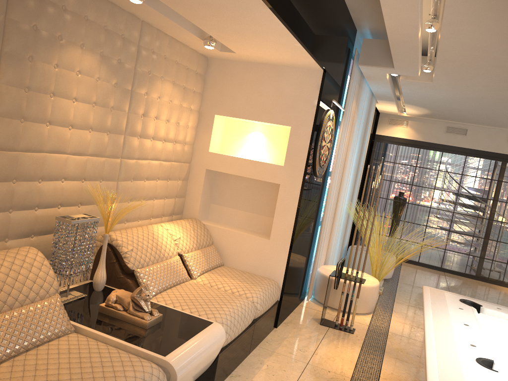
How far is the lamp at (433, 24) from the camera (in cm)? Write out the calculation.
Edge pixels: (432, 17), (432, 32)
Real size ≈ 11.3 cm
Apparent size = 32 - 17 = 15 px
Focal length ≈ 440 px
Depth = focal length * real size / apparent size = 440 * 11.3 / 15 = 331.5 cm
